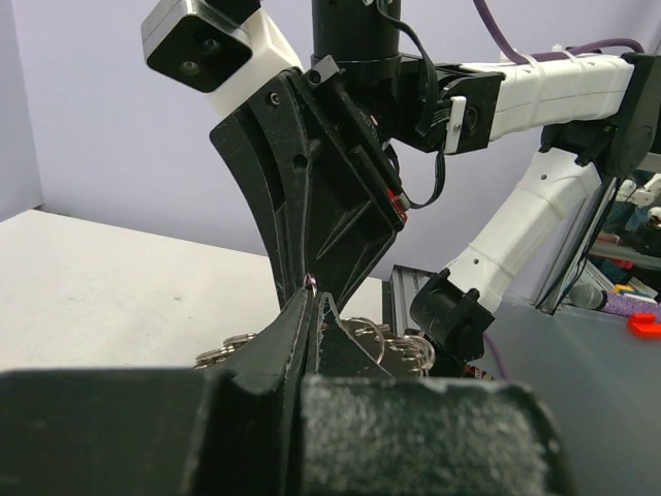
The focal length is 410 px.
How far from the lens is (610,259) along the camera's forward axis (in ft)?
4.335

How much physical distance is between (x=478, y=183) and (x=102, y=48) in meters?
0.703

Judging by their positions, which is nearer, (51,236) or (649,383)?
(649,383)

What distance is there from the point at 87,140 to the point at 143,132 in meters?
0.118

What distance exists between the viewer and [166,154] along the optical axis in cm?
76.8

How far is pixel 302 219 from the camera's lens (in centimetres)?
18.2

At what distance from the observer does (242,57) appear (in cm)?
20.6

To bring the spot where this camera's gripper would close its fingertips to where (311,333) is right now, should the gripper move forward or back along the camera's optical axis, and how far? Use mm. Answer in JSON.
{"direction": "back", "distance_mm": 48}

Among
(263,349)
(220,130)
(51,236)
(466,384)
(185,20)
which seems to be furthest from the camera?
(51,236)

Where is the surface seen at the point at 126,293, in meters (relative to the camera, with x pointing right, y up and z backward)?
(-0.303, -0.062, -0.606)

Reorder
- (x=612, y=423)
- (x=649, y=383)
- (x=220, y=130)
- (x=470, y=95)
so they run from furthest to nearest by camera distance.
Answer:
(x=649, y=383), (x=612, y=423), (x=470, y=95), (x=220, y=130)

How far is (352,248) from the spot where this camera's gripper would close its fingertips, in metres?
0.060

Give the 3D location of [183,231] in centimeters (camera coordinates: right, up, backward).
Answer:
(-29.8, 4.3, -83.4)

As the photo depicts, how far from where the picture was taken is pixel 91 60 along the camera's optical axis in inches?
27.92

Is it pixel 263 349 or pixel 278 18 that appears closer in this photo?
pixel 263 349

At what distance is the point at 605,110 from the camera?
396 millimetres

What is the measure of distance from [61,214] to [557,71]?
91.6 centimetres

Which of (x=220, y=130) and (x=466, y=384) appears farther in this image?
(x=220, y=130)

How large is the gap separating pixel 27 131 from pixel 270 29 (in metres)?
0.787

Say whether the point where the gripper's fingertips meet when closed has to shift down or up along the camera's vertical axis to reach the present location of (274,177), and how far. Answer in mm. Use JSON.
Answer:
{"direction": "up", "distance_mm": 55}

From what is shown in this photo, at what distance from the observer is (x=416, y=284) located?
2.543 ft

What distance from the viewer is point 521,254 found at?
1.523 feet

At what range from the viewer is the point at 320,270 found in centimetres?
18.3

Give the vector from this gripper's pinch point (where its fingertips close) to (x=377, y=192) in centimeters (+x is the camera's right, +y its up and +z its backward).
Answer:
(3.0, 4.8, -6.1)

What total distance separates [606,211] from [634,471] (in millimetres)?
409

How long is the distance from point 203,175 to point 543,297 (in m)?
0.684

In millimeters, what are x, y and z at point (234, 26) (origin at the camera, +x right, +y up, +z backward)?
(-46, 111, -197)
